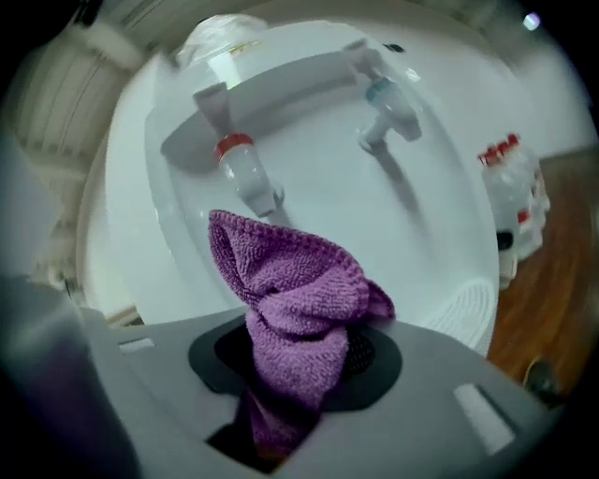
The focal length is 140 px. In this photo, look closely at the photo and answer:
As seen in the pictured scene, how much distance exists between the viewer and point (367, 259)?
107mm

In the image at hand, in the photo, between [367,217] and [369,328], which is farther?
[367,217]

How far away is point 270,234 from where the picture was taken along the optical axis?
65 millimetres

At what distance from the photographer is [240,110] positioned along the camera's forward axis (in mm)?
100

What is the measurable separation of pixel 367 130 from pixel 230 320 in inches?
6.72

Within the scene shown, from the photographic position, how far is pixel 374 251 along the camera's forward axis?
0.107 m

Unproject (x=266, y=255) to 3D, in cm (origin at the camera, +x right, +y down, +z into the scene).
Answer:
(-1.6, 1.0, 6.6)

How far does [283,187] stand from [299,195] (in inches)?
0.55

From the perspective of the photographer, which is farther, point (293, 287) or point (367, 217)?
point (367, 217)

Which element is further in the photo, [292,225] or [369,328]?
[292,225]

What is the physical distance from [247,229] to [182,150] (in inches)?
4.58

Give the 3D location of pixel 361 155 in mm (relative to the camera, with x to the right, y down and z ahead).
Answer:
(52, -66, 103)

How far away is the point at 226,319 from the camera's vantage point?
0.222 feet

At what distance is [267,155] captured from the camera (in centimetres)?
10.7

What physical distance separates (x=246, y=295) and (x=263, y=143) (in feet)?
0.378

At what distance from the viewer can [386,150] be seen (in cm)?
10.0

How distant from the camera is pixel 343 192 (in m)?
0.106

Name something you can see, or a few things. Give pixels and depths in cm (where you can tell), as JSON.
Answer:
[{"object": "red tap", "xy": [245, 174], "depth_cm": 6.5}, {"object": "blue tap", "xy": [389, 107]}, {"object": "cloth", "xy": [289, 300]}, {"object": "drip tray", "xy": [467, 313]}]
